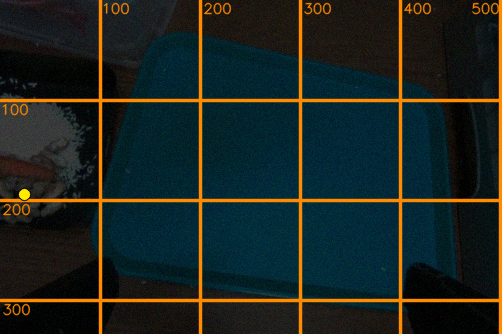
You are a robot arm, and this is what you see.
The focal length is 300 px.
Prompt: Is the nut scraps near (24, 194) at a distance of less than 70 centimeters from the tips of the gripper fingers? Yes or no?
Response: yes

